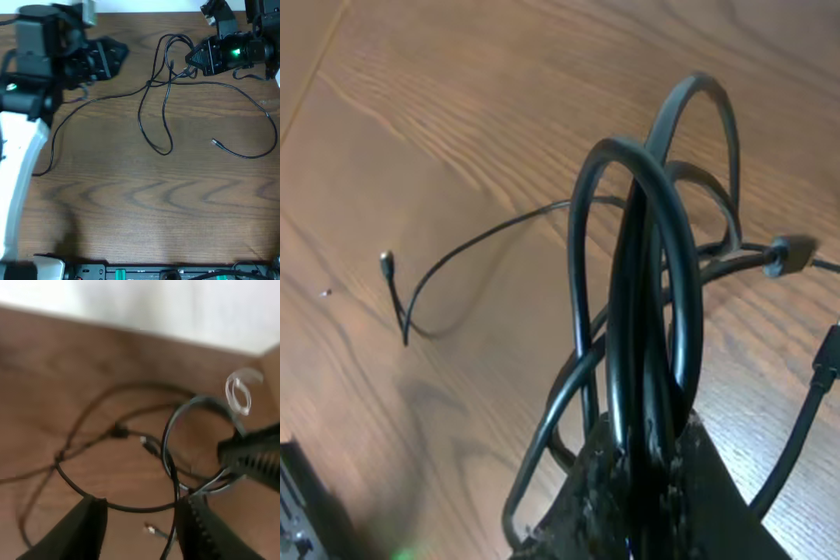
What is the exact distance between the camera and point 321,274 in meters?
0.694

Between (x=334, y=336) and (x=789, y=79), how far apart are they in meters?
0.569

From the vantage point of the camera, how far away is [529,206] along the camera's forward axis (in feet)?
1.607

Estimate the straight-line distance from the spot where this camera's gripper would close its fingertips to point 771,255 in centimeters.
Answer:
28.1

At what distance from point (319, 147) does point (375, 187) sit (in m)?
0.167

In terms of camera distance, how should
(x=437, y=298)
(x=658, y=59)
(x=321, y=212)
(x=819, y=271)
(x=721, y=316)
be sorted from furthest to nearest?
(x=321, y=212)
(x=437, y=298)
(x=658, y=59)
(x=721, y=316)
(x=819, y=271)

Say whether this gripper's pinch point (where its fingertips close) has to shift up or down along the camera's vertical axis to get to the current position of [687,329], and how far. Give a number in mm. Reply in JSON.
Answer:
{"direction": "up", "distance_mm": 26}

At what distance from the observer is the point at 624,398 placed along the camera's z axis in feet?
0.263

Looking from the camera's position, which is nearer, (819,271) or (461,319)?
(819,271)

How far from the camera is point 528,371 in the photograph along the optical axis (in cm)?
45.6

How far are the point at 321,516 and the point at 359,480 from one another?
2.21 inches

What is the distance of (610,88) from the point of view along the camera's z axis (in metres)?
0.456

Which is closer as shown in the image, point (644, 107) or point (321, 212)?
point (644, 107)

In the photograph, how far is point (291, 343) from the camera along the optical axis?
708mm

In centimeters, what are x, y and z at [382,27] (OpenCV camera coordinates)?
(-23.8, -34.4, 72.1)

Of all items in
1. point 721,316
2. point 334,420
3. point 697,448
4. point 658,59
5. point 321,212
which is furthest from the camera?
point 321,212

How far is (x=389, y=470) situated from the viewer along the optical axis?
0.546 meters

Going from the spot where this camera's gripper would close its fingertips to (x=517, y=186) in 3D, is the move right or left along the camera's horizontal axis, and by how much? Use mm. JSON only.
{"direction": "left", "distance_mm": 53}

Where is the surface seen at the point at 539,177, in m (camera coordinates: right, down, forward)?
(-0.018, -0.097, 0.489)

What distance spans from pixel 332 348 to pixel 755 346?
0.512 m

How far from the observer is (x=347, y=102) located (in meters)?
0.738

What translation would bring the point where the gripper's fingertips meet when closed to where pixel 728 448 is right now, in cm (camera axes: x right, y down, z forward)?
(10.3, 8.2, 24.0)

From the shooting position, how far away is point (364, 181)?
2.210 ft

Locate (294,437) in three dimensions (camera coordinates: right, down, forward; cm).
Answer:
(-31.7, 19.2, 66.3)

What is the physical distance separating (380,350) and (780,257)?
1.453 feet

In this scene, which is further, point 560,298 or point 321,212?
point 321,212

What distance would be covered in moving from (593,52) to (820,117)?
231mm
